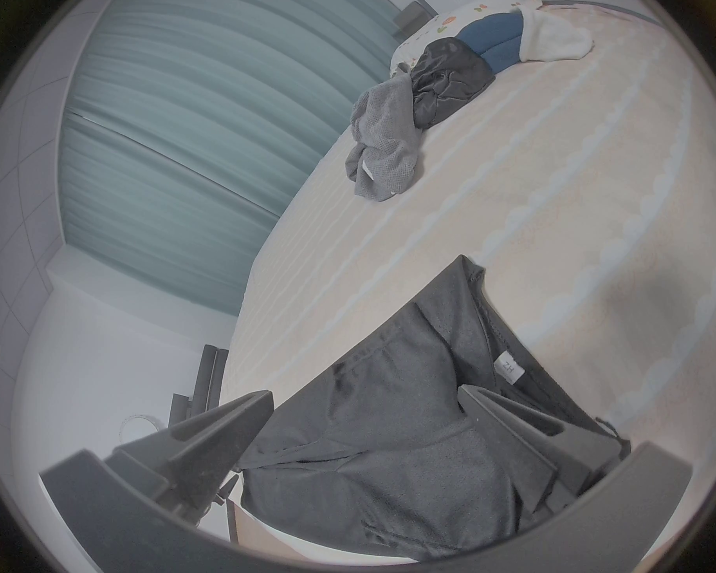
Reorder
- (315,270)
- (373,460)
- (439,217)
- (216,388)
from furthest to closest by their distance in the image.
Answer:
1. (216,388)
2. (315,270)
3. (439,217)
4. (373,460)

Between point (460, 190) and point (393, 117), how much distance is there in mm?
169

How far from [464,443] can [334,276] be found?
0.938 feet

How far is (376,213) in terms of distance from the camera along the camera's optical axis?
0.31 metres

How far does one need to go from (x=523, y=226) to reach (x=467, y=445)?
0.548 feet

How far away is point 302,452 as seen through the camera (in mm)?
213

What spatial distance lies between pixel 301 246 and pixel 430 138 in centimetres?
42.7

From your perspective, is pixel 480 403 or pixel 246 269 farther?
pixel 246 269

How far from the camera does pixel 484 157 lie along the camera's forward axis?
18.4cm

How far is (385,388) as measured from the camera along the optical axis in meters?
0.16

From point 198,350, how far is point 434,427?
2689 millimetres

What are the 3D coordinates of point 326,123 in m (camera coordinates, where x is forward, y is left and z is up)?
(1.095, 0.204, 1.048)

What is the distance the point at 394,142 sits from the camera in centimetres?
24.6

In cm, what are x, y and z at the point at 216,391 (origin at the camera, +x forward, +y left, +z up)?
(174.2, 151.8, -110.9)

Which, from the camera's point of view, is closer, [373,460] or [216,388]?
[373,460]

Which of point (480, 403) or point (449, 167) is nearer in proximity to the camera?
point (480, 403)

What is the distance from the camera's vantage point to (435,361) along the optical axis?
14.0cm

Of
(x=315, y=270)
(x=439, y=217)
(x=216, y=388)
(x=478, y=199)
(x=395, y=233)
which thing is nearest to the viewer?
(x=478, y=199)

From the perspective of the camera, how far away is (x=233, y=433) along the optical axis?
0.185 feet

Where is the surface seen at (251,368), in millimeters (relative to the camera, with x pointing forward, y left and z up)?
(540, 321, -245)

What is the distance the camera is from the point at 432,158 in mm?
258

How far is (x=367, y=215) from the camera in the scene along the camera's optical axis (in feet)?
1.10

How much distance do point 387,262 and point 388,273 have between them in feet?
0.06
